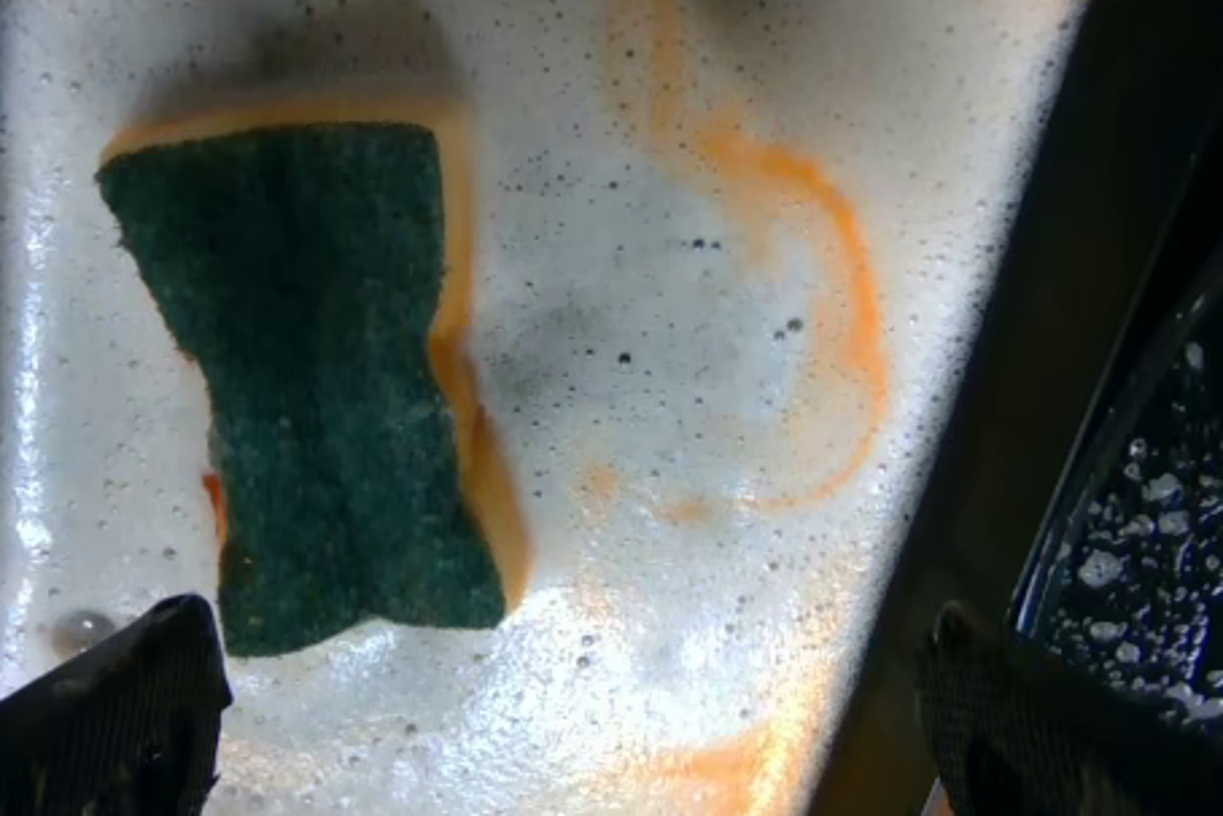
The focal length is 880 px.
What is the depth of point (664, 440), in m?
0.17
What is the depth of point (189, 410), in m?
0.16
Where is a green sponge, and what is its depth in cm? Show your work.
Pixel: (321, 378)
Edges: (263, 129), (335, 633)
Size in the image = √((335 − 263)² + (633 − 129)²) = 509 px
Actual size ≈ 8.3 cm
Depth = focal length × actual size ÷ size in the image = 880 × 8.3 ÷ 509 = 14.3 cm
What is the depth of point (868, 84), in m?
0.16
